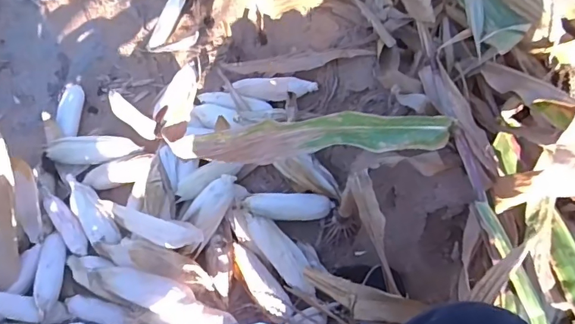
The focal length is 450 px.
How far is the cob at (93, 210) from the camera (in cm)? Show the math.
Endpoints: (68, 174), (109, 243)
Physical size ≈ 18.2 cm
Apparent size = √((109 − 68)² + (243 − 174)²) = 80 px
Depth = focal length × physical size / apparent size = 450 × 18.2 / 80 = 102.4 cm
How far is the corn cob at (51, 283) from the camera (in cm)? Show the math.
Endpoints: (58, 233), (41, 321)
Physical size ≈ 18.8 cm
Apparent size = √((58 − 41)² + (321 − 233)²) = 90 px
Depth = focal length × physical size / apparent size = 450 × 18.8 / 90 = 94.0 cm
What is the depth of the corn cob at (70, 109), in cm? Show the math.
Endpoints: (75, 83), (64, 136)
Physical size ≈ 14.0 cm
Apparent size = √((75 − 64)² + (136 − 83)²) = 54 px
Depth = focal length × physical size / apparent size = 450 × 14.0 / 54 = 116.7 cm
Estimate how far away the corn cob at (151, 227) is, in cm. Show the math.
Endpoints: (99, 208), (204, 237)
Physical size ≈ 21.2 cm
Apparent size = √((204 − 99)² + (237 − 208)²) = 109 px
Depth = focal length × physical size / apparent size = 450 × 21.2 / 109 = 87.5 cm
